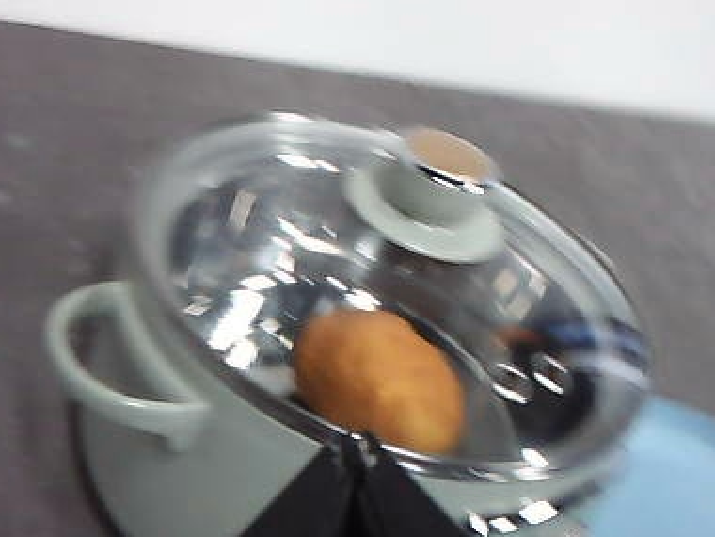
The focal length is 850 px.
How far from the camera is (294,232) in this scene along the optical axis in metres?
0.448

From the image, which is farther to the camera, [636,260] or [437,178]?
[636,260]

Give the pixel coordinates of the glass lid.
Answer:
(384, 298)

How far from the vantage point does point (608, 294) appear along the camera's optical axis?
0.432 metres

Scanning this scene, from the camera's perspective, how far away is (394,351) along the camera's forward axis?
1.246 ft

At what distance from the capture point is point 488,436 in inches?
17.17

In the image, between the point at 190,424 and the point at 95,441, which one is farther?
the point at 95,441

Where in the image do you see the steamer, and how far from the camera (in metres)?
[207,456], 0.305 metres

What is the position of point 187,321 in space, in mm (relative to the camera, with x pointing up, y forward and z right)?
(-19, 306, -61)

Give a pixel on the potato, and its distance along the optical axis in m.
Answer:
(377, 379), 0.369 m

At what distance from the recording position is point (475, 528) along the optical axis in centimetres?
30.2

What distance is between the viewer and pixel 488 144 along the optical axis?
87.3cm

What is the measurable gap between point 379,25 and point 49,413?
0.622m

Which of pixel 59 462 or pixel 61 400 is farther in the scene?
pixel 61 400

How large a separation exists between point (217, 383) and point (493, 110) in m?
0.726

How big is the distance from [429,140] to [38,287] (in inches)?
10.65

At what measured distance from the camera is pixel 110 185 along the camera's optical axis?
60.9 centimetres

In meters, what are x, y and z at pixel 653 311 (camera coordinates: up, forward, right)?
(-0.035, 0.698, 0.241)

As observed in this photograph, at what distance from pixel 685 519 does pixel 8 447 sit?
37.8 centimetres

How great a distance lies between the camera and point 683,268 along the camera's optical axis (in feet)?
2.546
